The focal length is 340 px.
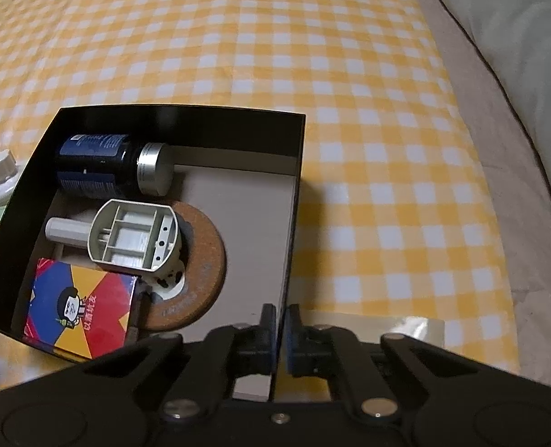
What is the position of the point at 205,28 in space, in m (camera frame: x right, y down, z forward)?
(-0.082, -0.227, 0.339)

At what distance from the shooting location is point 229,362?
84 millimetres

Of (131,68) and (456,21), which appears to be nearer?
(131,68)

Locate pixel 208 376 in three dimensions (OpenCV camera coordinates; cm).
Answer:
(-1.5, 3.4, 6.9)

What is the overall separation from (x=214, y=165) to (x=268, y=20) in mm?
216

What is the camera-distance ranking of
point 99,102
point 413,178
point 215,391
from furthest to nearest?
point 99,102, point 413,178, point 215,391

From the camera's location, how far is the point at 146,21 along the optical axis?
0.350 metres

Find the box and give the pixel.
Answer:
(288,229)

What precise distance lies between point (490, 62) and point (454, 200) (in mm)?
235

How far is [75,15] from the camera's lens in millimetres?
354

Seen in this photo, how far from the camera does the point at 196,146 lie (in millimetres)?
245

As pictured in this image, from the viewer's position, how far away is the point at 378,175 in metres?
0.266

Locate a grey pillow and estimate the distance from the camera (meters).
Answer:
(548,64), 0.249 meters

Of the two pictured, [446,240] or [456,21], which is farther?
[456,21]

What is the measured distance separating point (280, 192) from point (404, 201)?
100 mm

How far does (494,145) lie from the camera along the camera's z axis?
296mm

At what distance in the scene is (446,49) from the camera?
35.2 centimetres

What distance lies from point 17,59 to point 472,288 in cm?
59.4

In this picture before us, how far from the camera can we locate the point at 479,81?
0.335m
